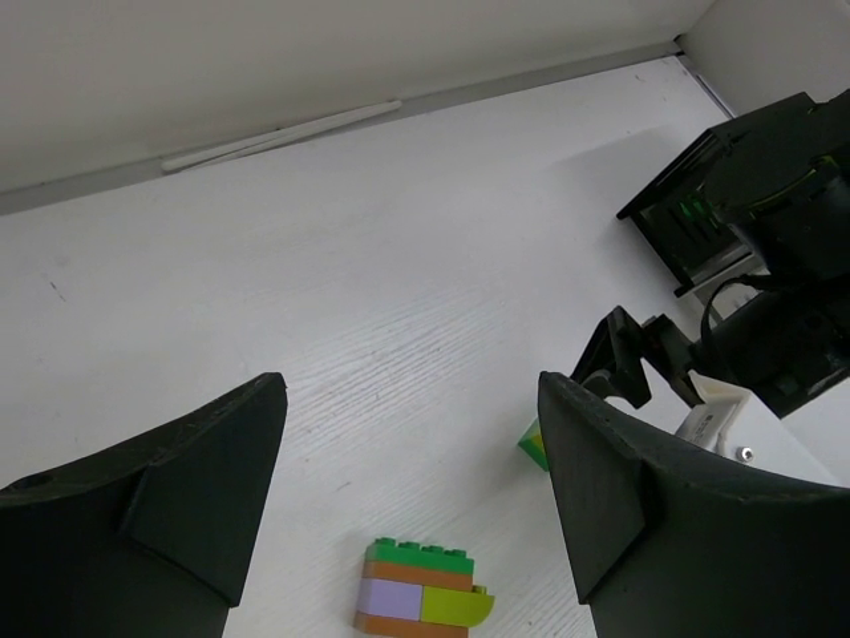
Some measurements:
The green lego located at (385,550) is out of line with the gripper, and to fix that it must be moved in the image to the right.
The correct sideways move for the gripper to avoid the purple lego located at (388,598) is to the right.
